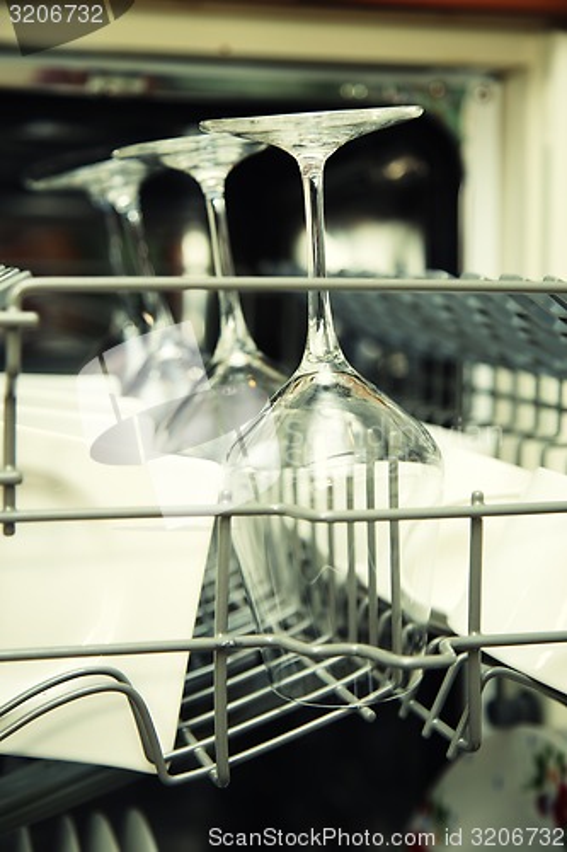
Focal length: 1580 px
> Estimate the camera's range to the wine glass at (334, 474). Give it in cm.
Approx. 56.4cm.
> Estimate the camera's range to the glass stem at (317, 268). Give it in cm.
Approx. 56.6cm.
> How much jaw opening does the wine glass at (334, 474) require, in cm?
Approx. 7.5cm.
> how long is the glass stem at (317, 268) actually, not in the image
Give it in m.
Approx. 0.075m.
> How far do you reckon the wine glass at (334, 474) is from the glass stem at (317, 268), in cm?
Approx. 7.4cm.
